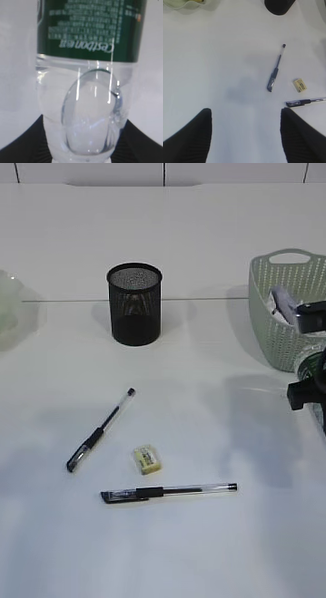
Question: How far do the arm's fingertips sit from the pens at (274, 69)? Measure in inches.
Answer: 12.7 in

